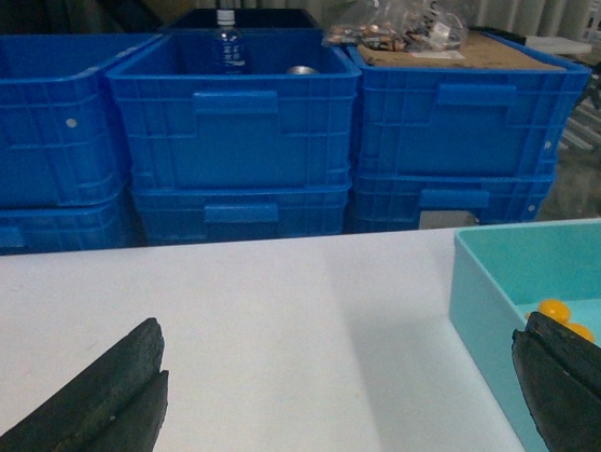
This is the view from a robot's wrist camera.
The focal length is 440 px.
Quick one: the spot at pixel (285, 249) or the spot at pixel (467, 449), which is farther out from the camera?
spot at pixel (285, 249)

Please tell me the depth of the spot at pixel (308, 215) as seen from the camera. In cm, please. Number only.
64.0

What's the spatial distance between the spot at pixel (308, 215) and the spot at pixel (285, 249) in cm? Number only.
8.7

Depth of the spot at pixel (133, 12) minus depth of the spot at pixel (85, 215) in cm? Number only.
70.9

How far away does the spot at pixel (193, 442) sit from the point where this was shot in cm? Number only.
34.1

Is the spot at pixel (562, 414) in excess of 4 centimetres from the lens?
yes

